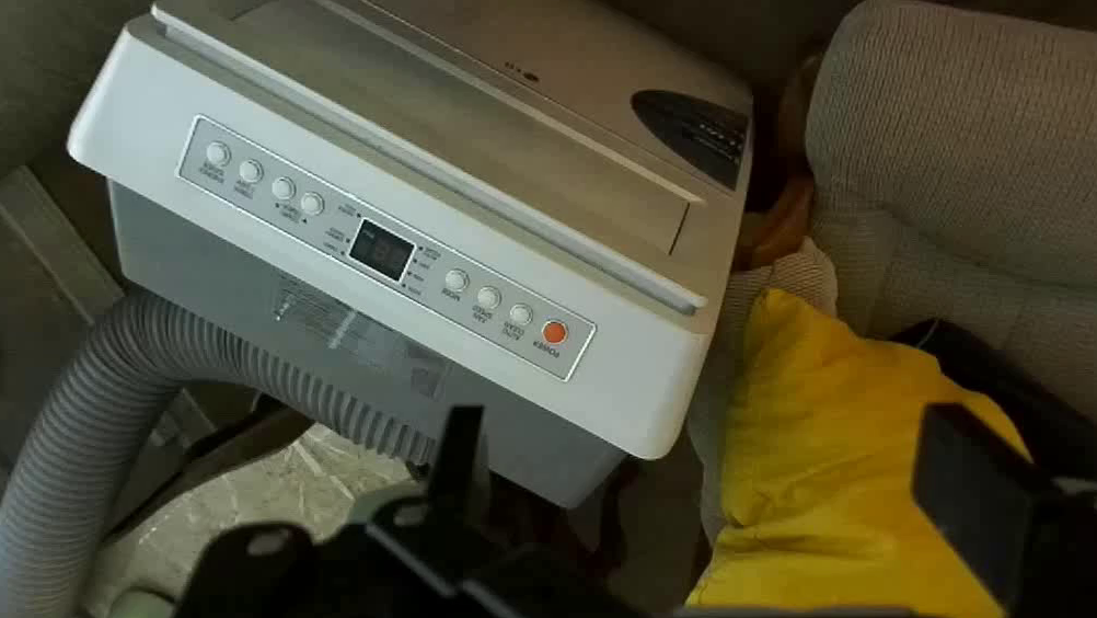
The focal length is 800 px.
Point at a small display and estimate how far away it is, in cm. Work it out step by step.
Position in the image: (381, 249)
Edges: (356, 238), (406, 263)
Apparent size = sqrt((406 - 356)**2 + (263 - 238)**2) = 56 px
True size ~ 3.9 cm
Distance = focal length * true size / apparent size = 800 * 3.9 / 56 = 55.7 cm
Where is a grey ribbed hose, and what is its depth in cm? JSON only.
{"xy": [58, 521], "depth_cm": 106.1}
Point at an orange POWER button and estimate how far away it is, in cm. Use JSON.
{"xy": [554, 332], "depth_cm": 56.5}
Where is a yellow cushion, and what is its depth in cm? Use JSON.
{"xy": [835, 455], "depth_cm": 64.7}
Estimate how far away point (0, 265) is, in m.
1.48
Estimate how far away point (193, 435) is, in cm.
173.7
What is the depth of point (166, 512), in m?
1.11
